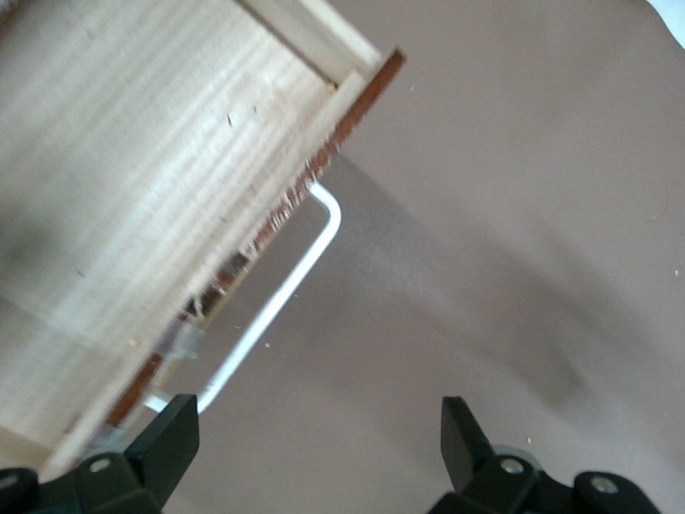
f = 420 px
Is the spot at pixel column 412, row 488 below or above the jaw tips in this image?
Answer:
Below
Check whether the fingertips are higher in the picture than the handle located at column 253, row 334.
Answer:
No
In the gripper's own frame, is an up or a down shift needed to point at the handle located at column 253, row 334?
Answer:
Down
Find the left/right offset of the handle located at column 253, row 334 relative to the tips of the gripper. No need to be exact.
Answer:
0.08 m to the left
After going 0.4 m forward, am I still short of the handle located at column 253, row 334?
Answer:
No
